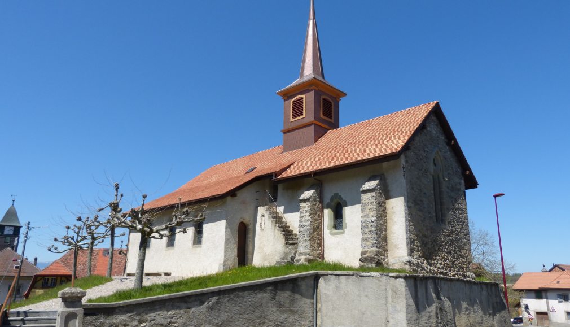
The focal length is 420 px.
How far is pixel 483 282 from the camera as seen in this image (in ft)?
56.3

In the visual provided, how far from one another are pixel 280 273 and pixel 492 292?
9587 mm

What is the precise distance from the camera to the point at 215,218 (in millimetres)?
20452

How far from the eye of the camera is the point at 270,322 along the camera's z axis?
502 inches

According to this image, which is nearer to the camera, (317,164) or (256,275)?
(256,275)

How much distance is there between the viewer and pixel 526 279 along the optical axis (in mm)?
53676

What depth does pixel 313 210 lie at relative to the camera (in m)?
18.3

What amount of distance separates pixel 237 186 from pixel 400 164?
7.68 m

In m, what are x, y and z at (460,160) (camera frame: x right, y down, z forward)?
(8.79, -0.14, 21.06)

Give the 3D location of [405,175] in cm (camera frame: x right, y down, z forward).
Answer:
(474, 47, 1658)

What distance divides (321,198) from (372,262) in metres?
4.26

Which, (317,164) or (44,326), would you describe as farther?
(317,164)

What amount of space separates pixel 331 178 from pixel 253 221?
4807 millimetres

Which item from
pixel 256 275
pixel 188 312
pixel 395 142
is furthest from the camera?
pixel 395 142

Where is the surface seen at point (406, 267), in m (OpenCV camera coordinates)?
(4.45, 3.82, 15.40)

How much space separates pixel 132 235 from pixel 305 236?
13759 millimetres

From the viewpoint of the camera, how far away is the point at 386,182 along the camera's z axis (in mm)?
16952

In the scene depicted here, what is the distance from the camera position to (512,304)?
54205mm

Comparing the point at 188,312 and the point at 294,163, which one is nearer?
the point at 188,312

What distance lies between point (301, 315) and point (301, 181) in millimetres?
7830

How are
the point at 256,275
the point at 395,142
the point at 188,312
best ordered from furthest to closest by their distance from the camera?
the point at 395,142
the point at 256,275
the point at 188,312

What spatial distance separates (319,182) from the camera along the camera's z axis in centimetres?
1912

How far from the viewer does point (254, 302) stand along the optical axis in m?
12.6
